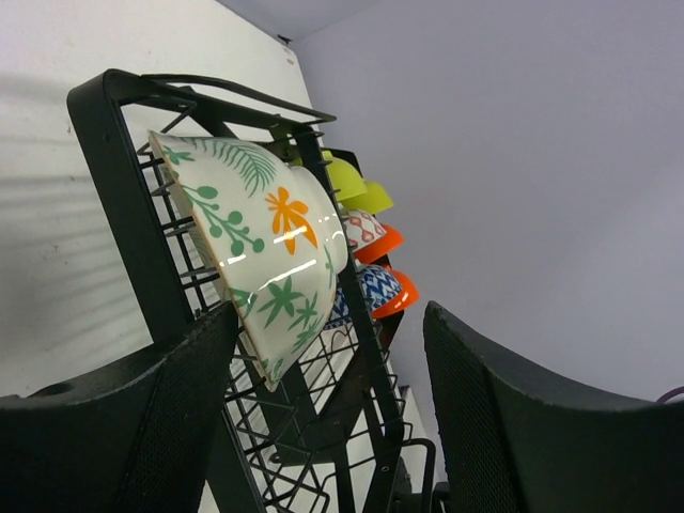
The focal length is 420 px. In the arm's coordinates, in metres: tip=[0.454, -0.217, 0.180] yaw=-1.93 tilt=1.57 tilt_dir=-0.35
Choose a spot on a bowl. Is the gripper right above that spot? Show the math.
Bowl: pixel (264, 230)
Going straight down, the gripper lands at: (298, 335)
Offset right in the picture ≈ -0.036 m
Offset up in the picture ≈ 0.020 m
Picture right, in the arm's axes = (cos(yaw), sin(yaw)) = (cos(-1.93), sin(-1.93)) = (-0.352, -0.936)
Picture up, in the arm's axes = (-sin(yaw), cos(yaw)) = (0.936, -0.352)
Move = offset right * picture right + offset up * picture up = -0.036 * (-0.352, -0.936) + 0.020 * (0.936, -0.352) = (0.031, 0.027) m
New position = tip + move = (0.454, -0.217) + (0.031, 0.027) = (0.485, -0.190) m
Length of the move = sqrt(0.031^2 + 0.027^2) = 0.041 m
Lined up (within 0.02 m)? 0.041 >= 0.02, so no
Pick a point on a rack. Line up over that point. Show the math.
Rack: pixel (285, 459)
Going straight down, the gripper lands at: (298, 335)
Offset right in the picture ≈ 0.206 m, after correcting for the viewing angle (in raw pixels, the point is left of the landing spot)
Offset up in the picture ≈ 0.031 m, after correcting for the viewing angle (in raw pixels, the point is below the landing spot)
Picture right, in the arm's axes = (cos(yaw), sin(yaw)) = (cos(-1.93), sin(-1.93)) = (-0.352, -0.936)
Picture up, in the arm's axes = (-sin(yaw), cos(yaw)) = (0.936, -0.352)
Move = offset right * picture right + offset up * picture up = 0.206 * (-0.352, -0.936) + 0.031 * (0.936, -0.352) = (-0.043, -0.204) m
New position = tip + move = (0.454, -0.217) + (-0.043, -0.204) = (0.411, -0.421) m
Length of the move = sqrt((-0.043)^2 + (-0.204)^2) = 0.208 m
Lined up before moving (within 0.02 m)? 0.208 >= 0.02, so no
